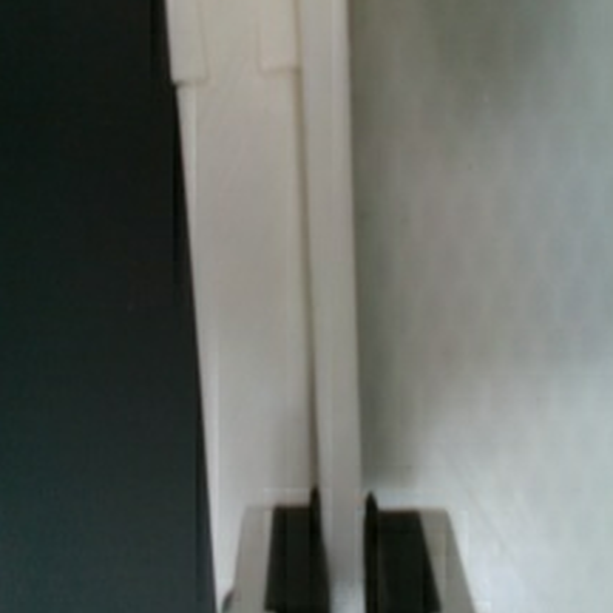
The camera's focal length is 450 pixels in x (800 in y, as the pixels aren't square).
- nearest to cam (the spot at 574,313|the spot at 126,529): the spot at 574,313
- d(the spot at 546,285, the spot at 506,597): 0.049 meters
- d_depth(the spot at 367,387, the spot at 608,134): 0.025 meters
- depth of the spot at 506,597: 0.119 meters
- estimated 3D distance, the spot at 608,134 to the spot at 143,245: 0.108 meters
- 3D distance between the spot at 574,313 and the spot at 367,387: 0.049 meters
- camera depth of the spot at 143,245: 0.116 meters
